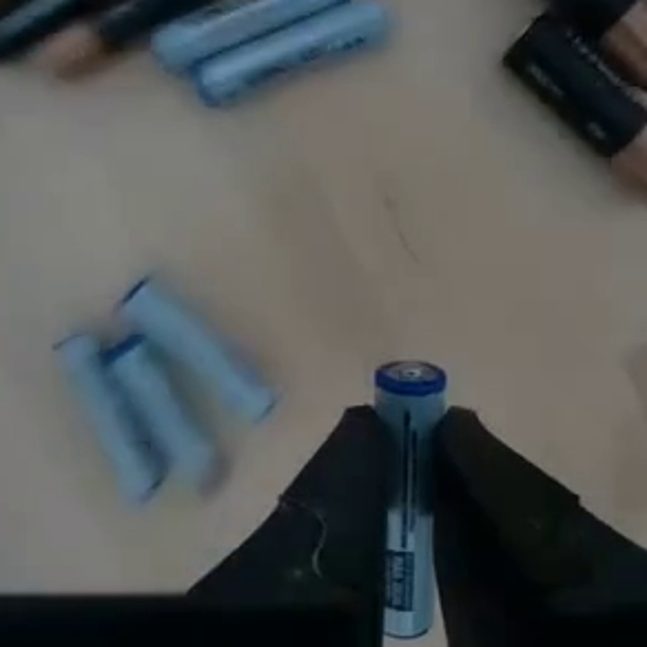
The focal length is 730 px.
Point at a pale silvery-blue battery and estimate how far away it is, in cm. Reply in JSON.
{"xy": [344, 29], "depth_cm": 15.0}
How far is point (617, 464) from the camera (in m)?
0.175
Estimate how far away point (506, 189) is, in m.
0.163
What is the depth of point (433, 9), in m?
0.157
